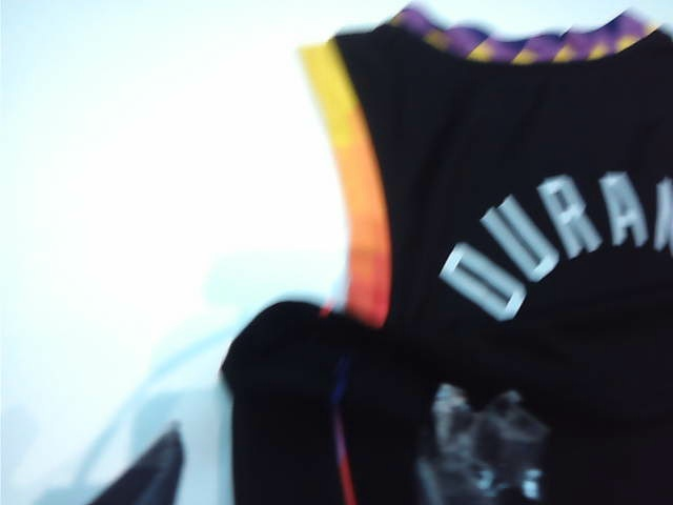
Where along the depth axis is the point at 621,229, counting from the camera, in inches? Just the number.
10.3
What is the true 3D distance from the point at 88,22 to the point at 474,42, in inches? Just the number.
8.2
Next, the distance between the point at 92,306 and the point at 621,229. Use inches. Just the number.
10.4
What margin of depth does the point at 517,61 have over the point at 328,416, in inches? Just the number.
3.9
Estimate the camera's range to the point at 92,306. Use inches. Just the number.
7.5
Tell me: the point at 474,42 or the point at 263,92, which is nearer the camera?
point at 263,92
Estimate how far from the lens the point at 88,22 is. Use inches. Just the number.
9.0
